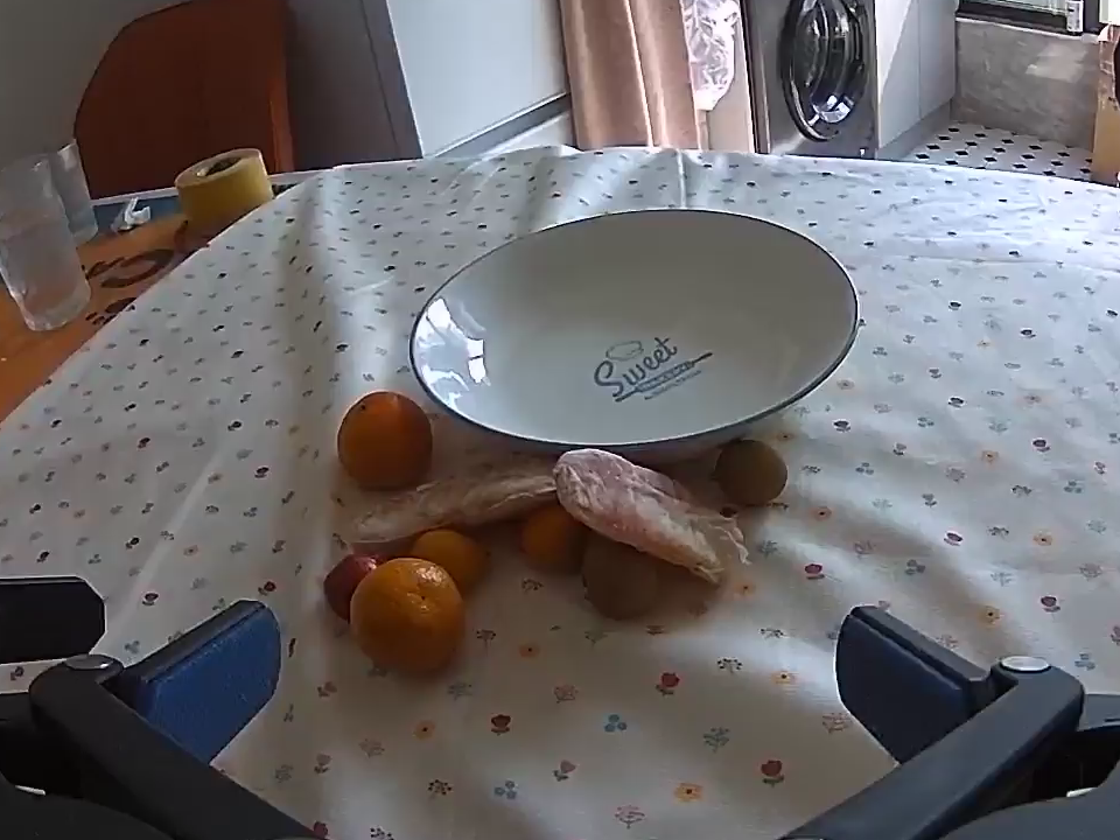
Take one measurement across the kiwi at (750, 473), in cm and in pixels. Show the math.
Actual size ≈ 2.8 cm
Edges: (724, 447), (775, 498)
Size in pixels = √((775 − 724)² + (498 − 447)²) = 72 px
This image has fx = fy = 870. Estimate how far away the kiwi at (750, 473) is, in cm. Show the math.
Distance = focal length × actual size ÷ size in pixels = 870 × 2.8 ÷ 72 = 33.8 cm
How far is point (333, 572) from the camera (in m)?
0.317
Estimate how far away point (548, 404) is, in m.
0.410
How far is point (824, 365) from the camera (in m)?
0.345
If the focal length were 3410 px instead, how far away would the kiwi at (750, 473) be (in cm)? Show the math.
Distance = focal length × actual size ÷ size in pixels = 3410 × 2.8 ÷ 72 = 132.6 cm
